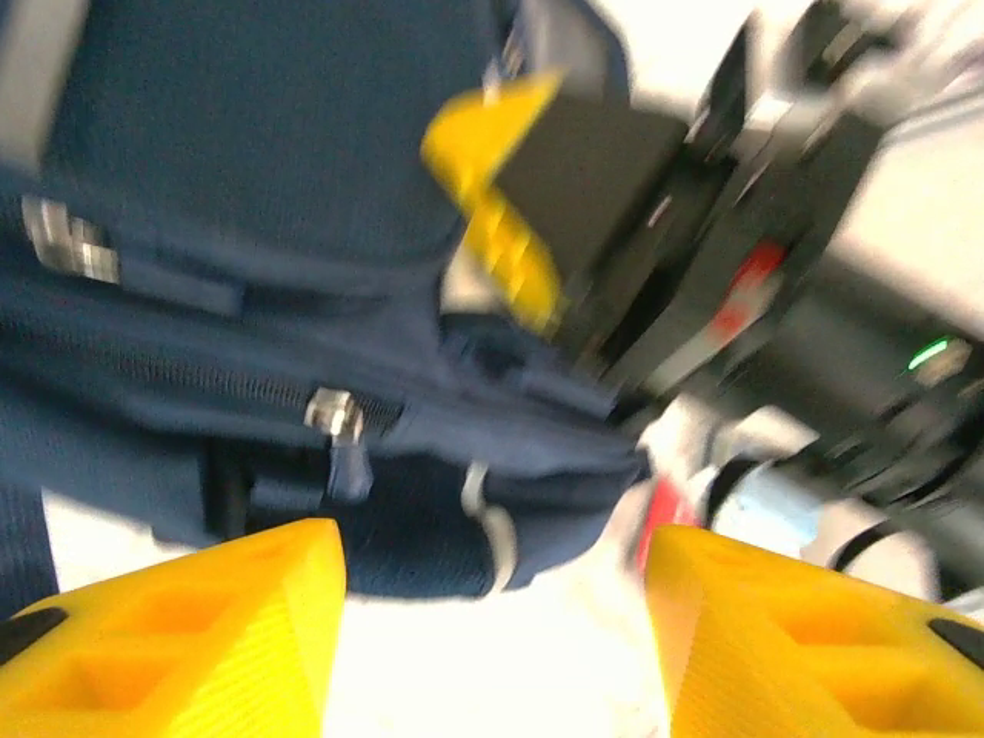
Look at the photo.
<question>Would a rightward sideways sweep of the gripper, in the camera's view, be the direction that could clip the silver zip slider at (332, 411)?</question>
<answer>no</answer>
<question>Which of left or right would make the claim 'the silver zip slider isn't on the gripper's ___' the truth, judging by the camera view?</question>
<answer>right</answer>
